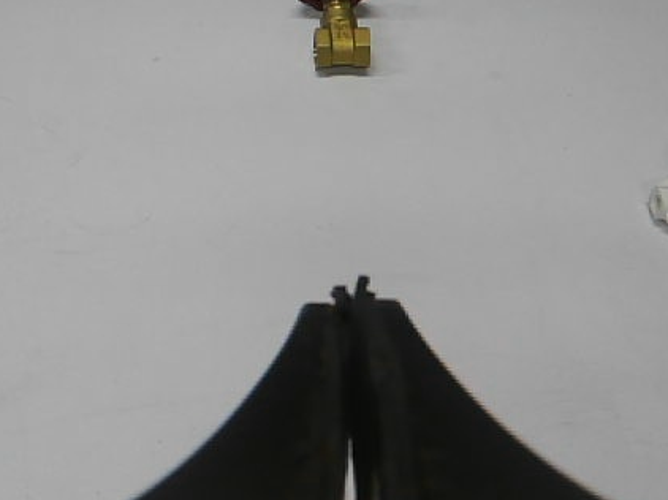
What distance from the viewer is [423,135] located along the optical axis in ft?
1.479

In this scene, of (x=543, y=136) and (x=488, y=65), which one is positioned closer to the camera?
(x=543, y=136)

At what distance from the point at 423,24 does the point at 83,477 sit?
0.345 m

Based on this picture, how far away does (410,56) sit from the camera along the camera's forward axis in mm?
492

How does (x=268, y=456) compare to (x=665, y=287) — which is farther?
(x=665, y=287)

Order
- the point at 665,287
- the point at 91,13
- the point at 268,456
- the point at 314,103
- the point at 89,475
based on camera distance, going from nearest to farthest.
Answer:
the point at 268,456 < the point at 89,475 < the point at 665,287 < the point at 314,103 < the point at 91,13

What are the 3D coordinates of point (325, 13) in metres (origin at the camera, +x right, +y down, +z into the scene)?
(-0.006, -0.150, 0.482)

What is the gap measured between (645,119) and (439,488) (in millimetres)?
444

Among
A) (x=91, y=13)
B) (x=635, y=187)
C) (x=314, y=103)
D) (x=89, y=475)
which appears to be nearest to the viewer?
(x=89, y=475)

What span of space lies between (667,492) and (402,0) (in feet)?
1.135

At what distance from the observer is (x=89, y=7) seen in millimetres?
504

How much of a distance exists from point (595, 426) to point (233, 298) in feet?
0.573

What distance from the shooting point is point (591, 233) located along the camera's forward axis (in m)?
0.412

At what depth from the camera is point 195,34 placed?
0.494 metres

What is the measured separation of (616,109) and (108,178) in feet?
0.995

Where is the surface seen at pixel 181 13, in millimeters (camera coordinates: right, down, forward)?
(-102, -157, 506)

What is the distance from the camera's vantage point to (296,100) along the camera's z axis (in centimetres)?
46.3

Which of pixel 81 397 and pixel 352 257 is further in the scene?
pixel 352 257

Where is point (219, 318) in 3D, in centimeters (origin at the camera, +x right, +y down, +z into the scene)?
(-5.4, 3.2, 37.3)

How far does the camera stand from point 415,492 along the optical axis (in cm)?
7.3

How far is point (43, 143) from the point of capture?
1.416ft

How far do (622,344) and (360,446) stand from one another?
0.294m

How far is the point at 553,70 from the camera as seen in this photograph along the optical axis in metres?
0.490
